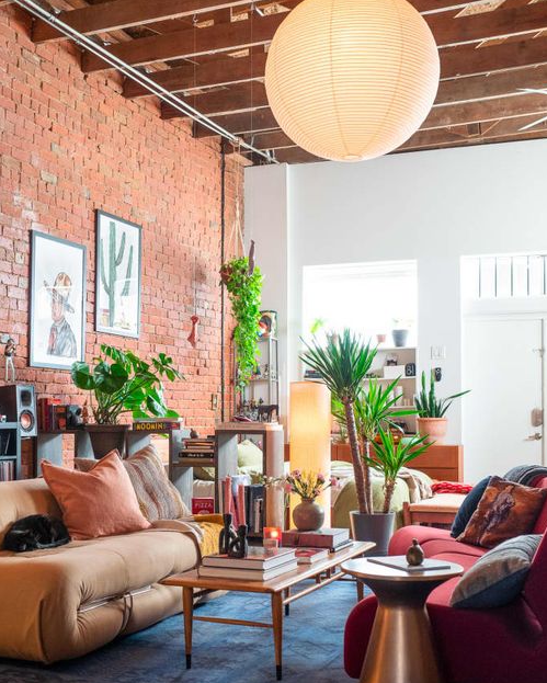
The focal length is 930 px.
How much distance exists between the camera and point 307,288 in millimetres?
10789

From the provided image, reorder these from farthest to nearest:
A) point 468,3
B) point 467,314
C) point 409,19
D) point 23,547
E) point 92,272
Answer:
1. point 467,314
2. point 92,272
3. point 468,3
4. point 23,547
5. point 409,19

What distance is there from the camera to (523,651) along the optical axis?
3.19 meters

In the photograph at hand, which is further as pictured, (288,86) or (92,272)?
(92,272)

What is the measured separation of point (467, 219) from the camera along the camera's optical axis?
9902 millimetres

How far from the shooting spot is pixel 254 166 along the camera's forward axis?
35.2ft

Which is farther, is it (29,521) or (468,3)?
(468,3)

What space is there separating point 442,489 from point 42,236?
12.8ft

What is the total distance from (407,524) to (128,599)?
9.60 feet

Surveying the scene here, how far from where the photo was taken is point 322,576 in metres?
5.61

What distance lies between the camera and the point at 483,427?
32.7 feet

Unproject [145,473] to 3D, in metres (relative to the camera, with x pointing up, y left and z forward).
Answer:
(-0.79, 0.77, 5.53)

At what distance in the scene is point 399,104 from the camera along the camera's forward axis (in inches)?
146

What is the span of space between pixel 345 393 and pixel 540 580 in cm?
322

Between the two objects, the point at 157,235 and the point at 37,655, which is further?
the point at 157,235

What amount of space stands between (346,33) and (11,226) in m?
3.92

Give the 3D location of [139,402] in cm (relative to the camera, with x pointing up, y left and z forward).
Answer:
(-48, 105, 724)

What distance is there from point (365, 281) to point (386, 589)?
26.2 feet

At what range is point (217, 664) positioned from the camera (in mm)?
3912

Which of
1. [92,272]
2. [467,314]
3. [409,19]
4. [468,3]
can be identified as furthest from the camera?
[467,314]

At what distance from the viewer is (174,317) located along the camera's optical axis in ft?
30.3

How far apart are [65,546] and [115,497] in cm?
55

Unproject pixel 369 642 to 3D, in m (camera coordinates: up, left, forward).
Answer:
(-1.00, -0.32, 3.04)
